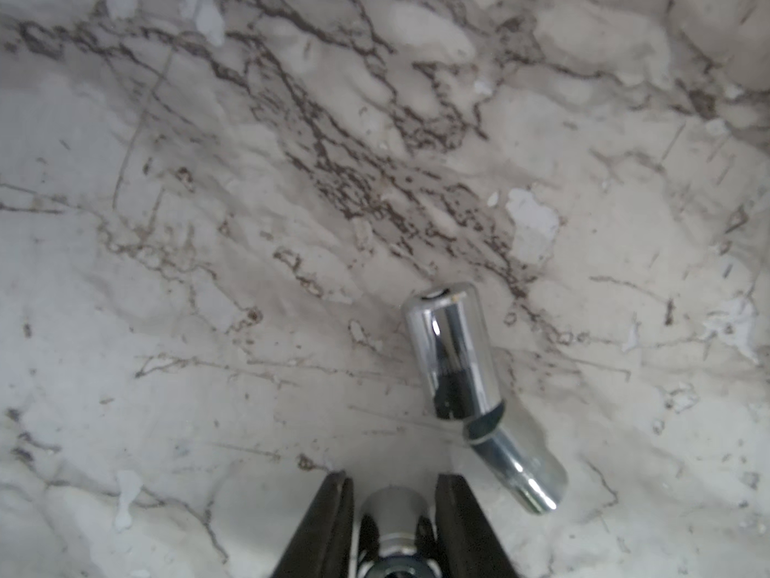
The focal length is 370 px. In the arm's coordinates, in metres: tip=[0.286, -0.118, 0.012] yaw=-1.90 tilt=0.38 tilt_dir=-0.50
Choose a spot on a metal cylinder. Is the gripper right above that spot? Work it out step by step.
Metal cylinder: pixel (396, 569)
Going straight down, the gripper lands at: (392, 491)
Error right in the picture ≈ -0.001 m
Error up in the picture ≈ 0.000 m
Picture right, in the arm's axes = (cos(yaw), sin(yaw)) = (cos(-1.90), sin(-1.90)) = (-0.323, -0.946)
Picture up, in the arm's axes = (-sin(yaw), cos(yaw)) = (0.946, -0.323)
Move = error right × picture right + error up × picture up = -0.001 × (-0.323, -0.946) + 0.000 × (0.946, -0.323) = (0.000, 0.001) m
Target = tip + move = (0.286, -0.118) + (0.000, 0.001) = (0.286, -0.117) m
Length of the move = √(0.000² + 0.001²) = 0.001 m
Lined up (within 0.02 m)? 0.001 < 0.02, so yes
